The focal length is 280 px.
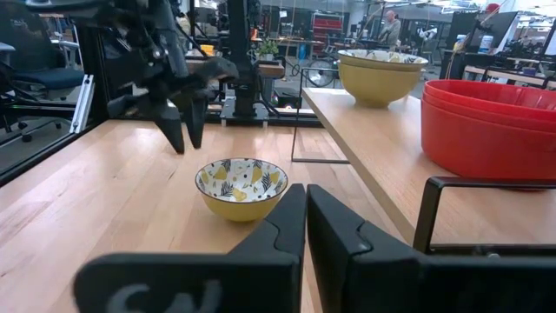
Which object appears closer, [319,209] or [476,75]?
[319,209]

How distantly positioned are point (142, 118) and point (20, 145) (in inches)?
9.99

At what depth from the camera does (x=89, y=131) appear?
0.627m

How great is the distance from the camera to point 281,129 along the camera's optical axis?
748 millimetres

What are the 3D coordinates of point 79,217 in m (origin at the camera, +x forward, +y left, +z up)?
(0.358, 0.255, -0.077)

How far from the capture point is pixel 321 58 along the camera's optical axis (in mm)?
3142

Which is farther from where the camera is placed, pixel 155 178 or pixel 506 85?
pixel 155 178

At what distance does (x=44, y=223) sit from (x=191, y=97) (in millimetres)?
237

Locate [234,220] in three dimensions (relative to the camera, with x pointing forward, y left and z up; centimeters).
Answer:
(35.3, 5.4, -7.9)

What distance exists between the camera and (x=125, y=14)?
30.9cm

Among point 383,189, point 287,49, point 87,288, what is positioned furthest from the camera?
point 287,49

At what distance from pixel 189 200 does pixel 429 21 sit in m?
3.682

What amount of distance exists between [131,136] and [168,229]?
35.0 centimetres

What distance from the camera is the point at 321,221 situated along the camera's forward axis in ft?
0.268

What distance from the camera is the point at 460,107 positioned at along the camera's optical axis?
200 mm

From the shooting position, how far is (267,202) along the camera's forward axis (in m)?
0.342

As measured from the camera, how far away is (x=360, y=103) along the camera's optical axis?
0.428 m

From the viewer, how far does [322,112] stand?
1.191 feet

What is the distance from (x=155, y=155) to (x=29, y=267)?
288 mm

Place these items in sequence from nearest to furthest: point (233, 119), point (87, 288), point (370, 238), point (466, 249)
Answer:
point (87, 288) < point (370, 238) < point (466, 249) < point (233, 119)

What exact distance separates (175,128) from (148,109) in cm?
4.1

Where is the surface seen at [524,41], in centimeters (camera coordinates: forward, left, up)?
(259.6, -229.3, 108.3)

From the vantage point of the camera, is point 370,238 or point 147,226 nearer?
point 370,238
